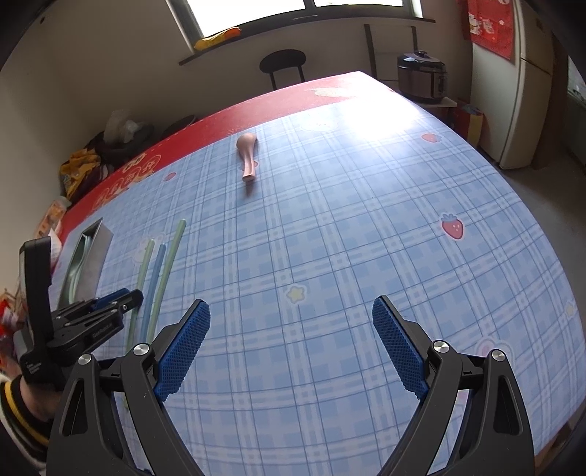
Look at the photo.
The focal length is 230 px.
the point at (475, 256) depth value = 0.151 meters.
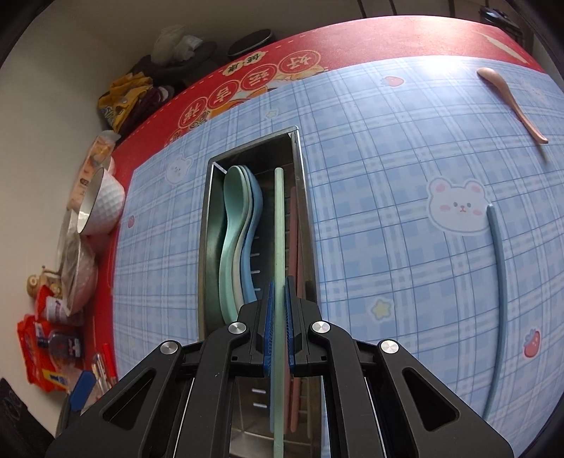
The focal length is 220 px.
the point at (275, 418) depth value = 0.090 meters.
